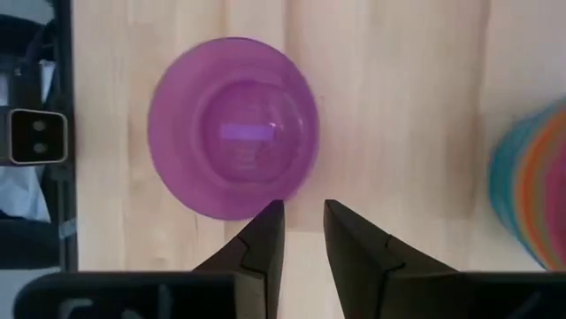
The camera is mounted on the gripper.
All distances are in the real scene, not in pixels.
The straight-line distance between the point at 274,140 and the point at 234,18 is 0.103 m.
Taking depth into account, the point at 391,25 and the point at 466,138 are 0.096 m apart.
The z-distance from the camera to the point at 274,140 is 0.221 m.
In camera coordinates, the point at 466,138 has a depth of 0.196 m.
